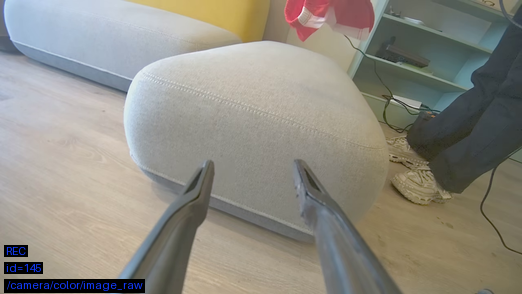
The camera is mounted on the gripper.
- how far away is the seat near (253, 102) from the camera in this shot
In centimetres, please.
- Its depth is about 37 centimetres.
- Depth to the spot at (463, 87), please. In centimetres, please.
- Around 130 centimetres.
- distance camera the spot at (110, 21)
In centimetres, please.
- Roughly 77 centimetres from the viewpoint.
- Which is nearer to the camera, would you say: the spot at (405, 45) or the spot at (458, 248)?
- The spot at (458, 248), I think.
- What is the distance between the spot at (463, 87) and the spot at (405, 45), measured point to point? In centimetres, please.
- 48 centimetres or so.
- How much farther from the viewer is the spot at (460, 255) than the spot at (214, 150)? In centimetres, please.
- Depth difference is 22 centimetres.
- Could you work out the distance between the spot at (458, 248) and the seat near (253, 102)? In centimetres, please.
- Straight line: 86 centimetres.
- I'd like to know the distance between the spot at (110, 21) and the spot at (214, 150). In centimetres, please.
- Best guess: 81 centimetres.
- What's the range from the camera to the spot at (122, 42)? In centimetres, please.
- I'd estimate 79 centimetres.
